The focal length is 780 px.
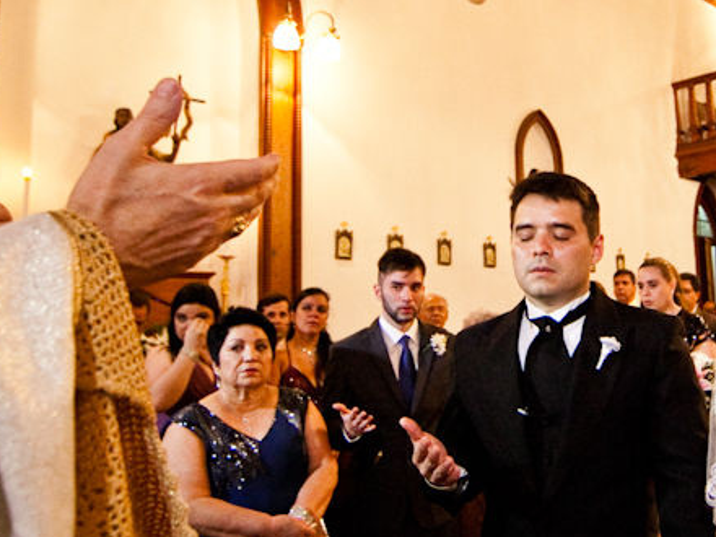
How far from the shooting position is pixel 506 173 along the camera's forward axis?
8.01 metres

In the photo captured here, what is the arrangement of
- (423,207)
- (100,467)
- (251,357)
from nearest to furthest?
(100,467) < (251,357) < (423,207)

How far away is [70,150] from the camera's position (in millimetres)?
6440

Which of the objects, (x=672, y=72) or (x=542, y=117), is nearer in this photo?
(x=542, y=117)

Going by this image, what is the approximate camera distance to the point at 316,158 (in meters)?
6.53

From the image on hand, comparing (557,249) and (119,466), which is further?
(557,249)

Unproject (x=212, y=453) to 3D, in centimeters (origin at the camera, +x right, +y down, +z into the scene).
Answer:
(-44, 62, 295)

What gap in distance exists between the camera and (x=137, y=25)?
6768 mm

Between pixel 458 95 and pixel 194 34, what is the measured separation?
238cm

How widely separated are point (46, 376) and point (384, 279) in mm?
3164

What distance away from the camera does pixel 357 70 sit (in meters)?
6.86

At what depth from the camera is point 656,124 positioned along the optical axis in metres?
9.85

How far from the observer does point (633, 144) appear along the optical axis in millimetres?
9529

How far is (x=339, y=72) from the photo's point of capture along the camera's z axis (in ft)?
22.1

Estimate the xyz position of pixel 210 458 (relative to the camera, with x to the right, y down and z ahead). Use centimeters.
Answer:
(-45, 63, 294)

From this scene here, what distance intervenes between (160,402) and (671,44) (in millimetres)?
8983

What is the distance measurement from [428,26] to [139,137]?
6.84 m

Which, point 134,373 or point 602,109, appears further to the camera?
point 602,109

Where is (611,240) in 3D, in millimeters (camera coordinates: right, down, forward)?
(3057, -347, 8985)

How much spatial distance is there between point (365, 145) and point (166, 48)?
5.63 feet

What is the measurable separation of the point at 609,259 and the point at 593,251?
23.3ft

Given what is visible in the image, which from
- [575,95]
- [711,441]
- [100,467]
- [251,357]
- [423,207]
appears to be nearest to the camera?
[100,467]

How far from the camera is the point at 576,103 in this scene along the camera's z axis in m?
8.85
